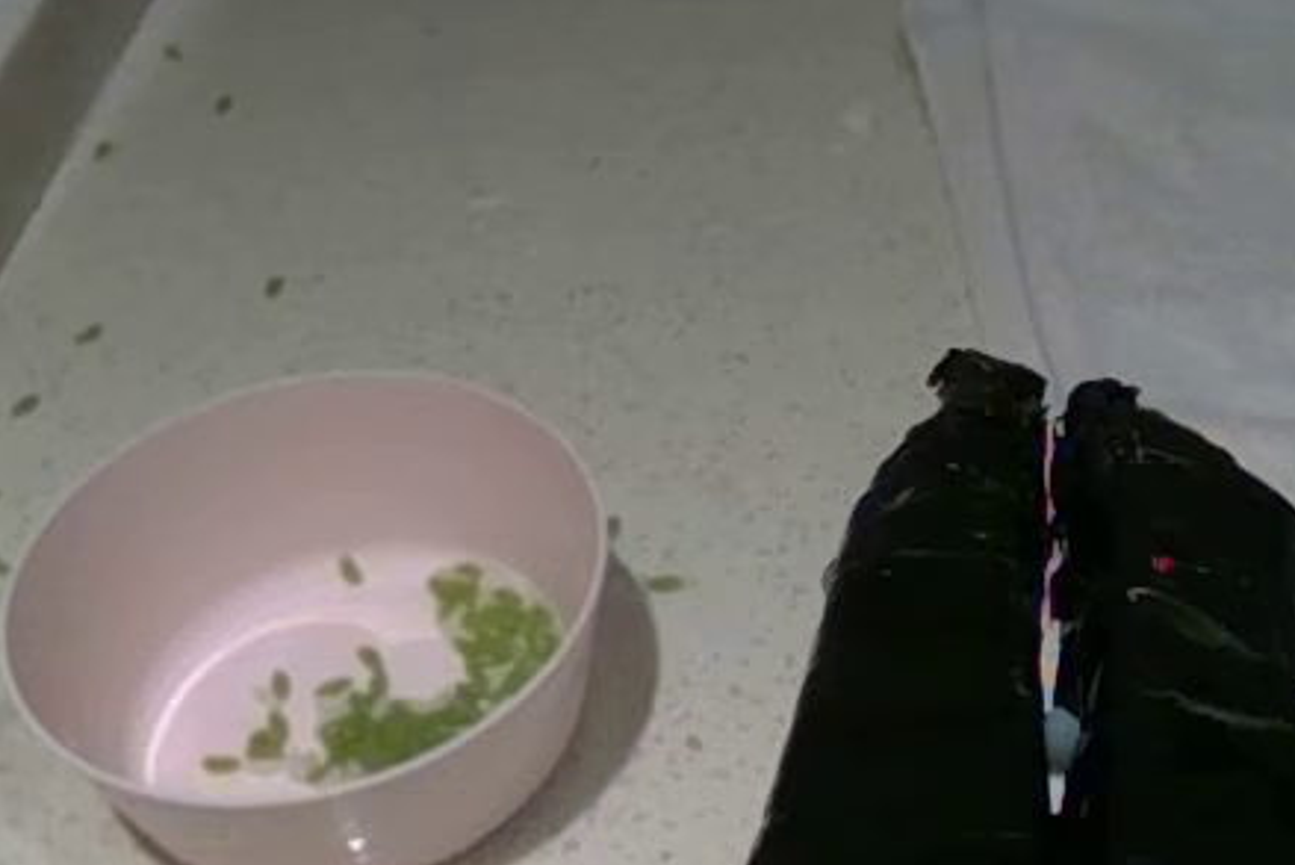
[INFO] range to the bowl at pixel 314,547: 43 centimetres
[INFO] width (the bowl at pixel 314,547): 12 centimetres
